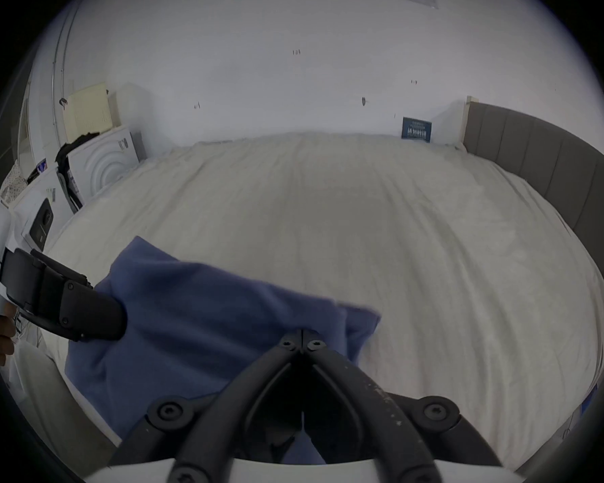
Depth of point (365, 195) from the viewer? ~12.0 inches.
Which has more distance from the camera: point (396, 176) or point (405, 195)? Point (396, 176).
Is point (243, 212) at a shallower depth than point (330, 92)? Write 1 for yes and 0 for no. 1
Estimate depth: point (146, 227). ~11.2 inches.
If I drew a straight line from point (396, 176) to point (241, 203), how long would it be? ~12.4 inches.
